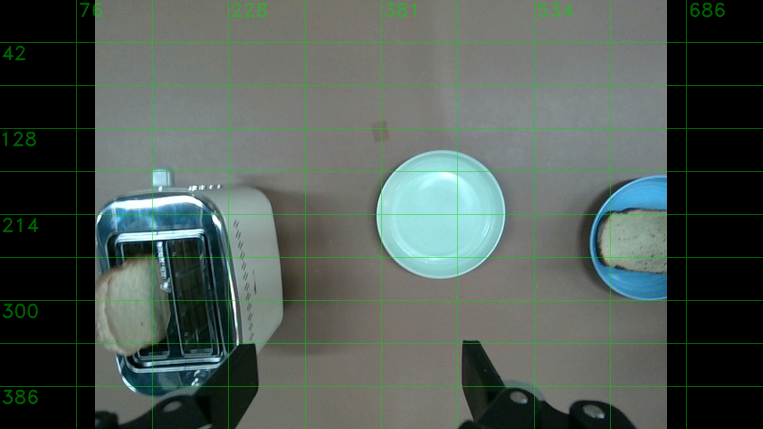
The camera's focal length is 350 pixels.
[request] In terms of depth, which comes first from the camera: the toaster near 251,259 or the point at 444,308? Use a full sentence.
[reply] Between the point at 444,308 and the toaster near 251,259, the nearer to the camera turns out to be the toaster near 251,259.
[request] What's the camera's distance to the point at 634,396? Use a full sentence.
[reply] Measured from the camera, the point at 634,396 is 59.2 centimeters away.
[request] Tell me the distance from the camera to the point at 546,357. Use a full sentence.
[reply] The image puts the point at 546,357 at a depth of 58.7 centimeters.
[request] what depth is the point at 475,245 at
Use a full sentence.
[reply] Relative to the camera, the point at 475,245 sits at a depth of 55.4 centimeters.
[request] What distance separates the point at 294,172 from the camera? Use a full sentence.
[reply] The point at 294,172 appears at a camera distance of 55.5 centimeters.
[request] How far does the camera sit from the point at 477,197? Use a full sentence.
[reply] In camera coordinates, the point at 477,197 has a depth of 54.6 centimeters.
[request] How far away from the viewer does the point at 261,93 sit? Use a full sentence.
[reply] The point at 261,93 has a depth from the camera of 54.1 centimeters.
